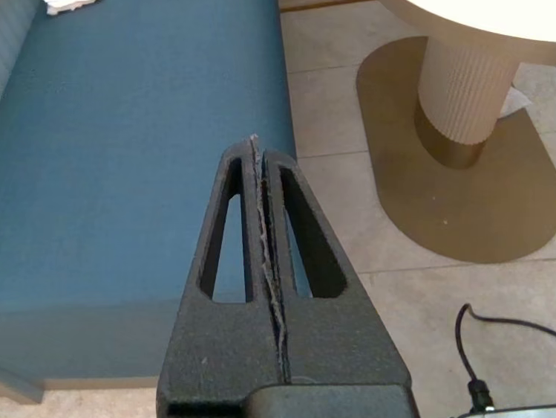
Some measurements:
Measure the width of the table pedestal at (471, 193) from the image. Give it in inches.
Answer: around 16.0 in
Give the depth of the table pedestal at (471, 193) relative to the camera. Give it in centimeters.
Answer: around 107.7 cm
